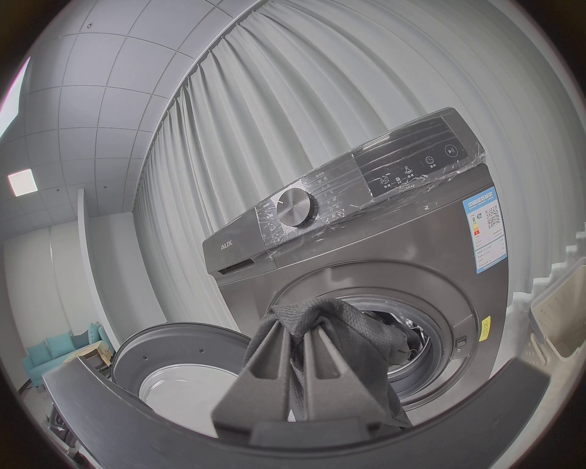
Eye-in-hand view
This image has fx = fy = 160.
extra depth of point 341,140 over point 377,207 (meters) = 0.483
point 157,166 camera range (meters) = 1.705
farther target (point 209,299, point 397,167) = point 209,299
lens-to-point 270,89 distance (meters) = 0.815
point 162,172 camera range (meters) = 1.608
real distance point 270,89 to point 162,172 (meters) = 1.751
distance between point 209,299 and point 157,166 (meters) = 1.976
